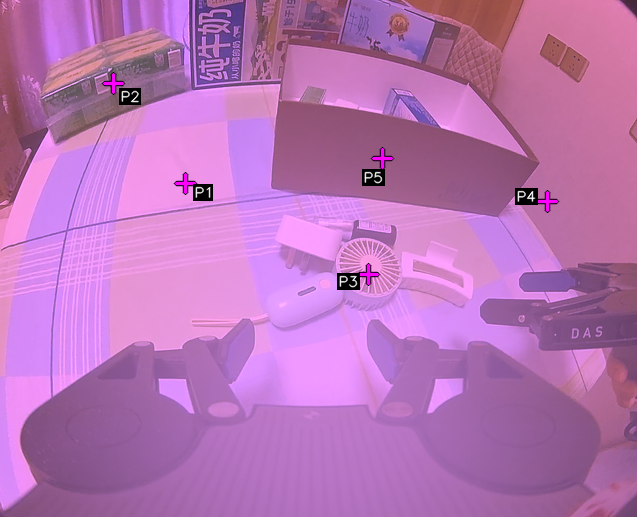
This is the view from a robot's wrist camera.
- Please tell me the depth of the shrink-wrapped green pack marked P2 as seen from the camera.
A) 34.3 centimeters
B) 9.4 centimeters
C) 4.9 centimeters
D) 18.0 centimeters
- A) 34.3 centimeters
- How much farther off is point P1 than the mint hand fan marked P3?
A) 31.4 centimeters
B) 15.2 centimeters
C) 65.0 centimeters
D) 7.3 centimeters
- D) 7.3 centimeters
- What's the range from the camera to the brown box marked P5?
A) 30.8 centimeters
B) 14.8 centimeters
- A) 30.8 centimeters
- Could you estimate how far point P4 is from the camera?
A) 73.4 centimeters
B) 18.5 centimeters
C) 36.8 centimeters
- A) 73.4 centimeters
